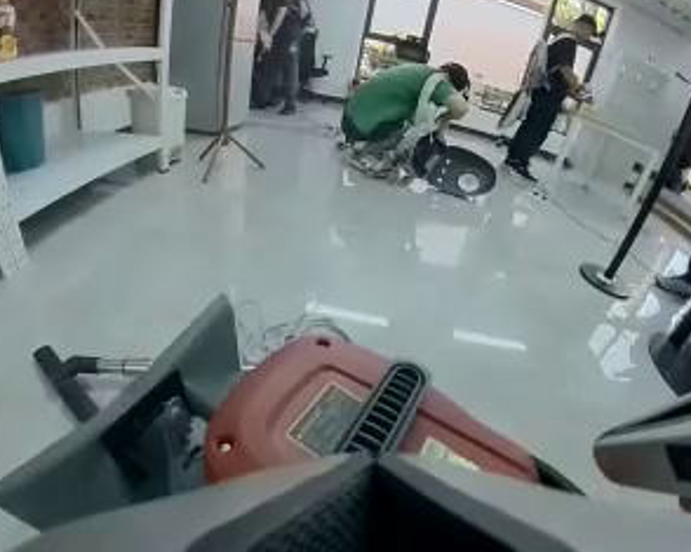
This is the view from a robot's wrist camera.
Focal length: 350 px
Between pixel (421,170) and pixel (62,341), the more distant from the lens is pixel (421,170).
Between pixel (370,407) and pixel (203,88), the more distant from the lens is pixel (203,88).
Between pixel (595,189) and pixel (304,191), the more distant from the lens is pixel (595,189).
